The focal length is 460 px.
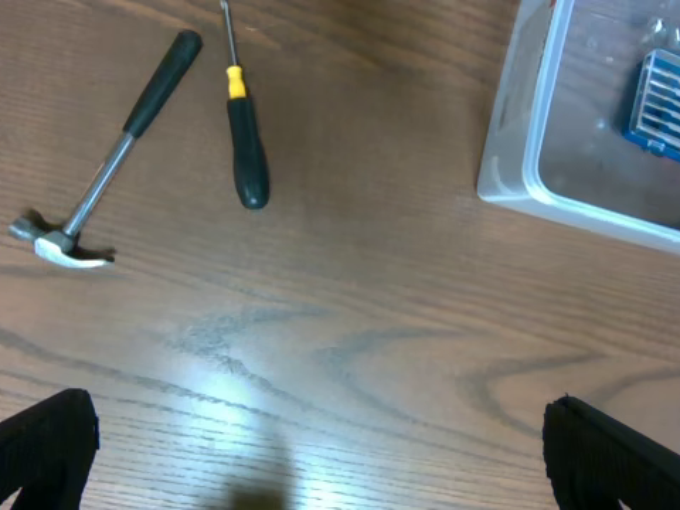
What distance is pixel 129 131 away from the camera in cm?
31.1

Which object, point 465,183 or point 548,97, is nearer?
point 548,97

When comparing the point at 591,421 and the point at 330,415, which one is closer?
the point at 591,421

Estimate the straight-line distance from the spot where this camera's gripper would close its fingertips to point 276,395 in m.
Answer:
0.25

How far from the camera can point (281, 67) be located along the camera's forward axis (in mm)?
329

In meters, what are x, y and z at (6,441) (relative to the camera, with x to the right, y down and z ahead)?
(-0.052, 0.029, 0.068)

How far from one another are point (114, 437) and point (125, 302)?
96 millimetres

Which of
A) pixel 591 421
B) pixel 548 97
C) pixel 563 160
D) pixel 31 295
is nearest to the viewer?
pixel 591 421

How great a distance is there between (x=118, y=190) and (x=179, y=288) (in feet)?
0.26

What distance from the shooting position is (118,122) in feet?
1.03

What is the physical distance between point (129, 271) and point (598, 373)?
360 mm

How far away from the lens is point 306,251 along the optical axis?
1.092 ft

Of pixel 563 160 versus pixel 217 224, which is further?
pixel 563 160

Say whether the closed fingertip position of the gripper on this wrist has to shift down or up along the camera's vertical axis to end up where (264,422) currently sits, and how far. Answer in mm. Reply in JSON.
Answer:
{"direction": "down", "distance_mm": 88}

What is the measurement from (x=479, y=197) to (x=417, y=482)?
0.22 meters

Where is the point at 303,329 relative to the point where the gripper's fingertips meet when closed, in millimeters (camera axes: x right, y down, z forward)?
(-22, 20, 238)

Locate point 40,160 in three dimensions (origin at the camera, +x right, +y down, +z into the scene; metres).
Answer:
(-0.208, -0.065, 0.308)

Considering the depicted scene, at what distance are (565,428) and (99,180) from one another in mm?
318

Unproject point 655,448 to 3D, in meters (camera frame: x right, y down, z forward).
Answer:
(0.049, 0.030, 0.072)

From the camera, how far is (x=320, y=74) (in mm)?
332

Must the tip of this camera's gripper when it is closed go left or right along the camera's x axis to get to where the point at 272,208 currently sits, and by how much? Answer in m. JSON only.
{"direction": "left", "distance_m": 0.044}

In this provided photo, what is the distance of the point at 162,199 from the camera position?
319 mm

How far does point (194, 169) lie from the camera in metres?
0.32

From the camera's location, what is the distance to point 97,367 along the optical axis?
31.5 centimetres

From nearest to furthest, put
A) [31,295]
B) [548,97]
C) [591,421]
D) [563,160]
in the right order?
[591,421] → [548,97] → [31,295] → [563,160]

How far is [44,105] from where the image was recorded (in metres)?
0.31

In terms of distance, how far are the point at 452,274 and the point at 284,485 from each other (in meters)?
0.20
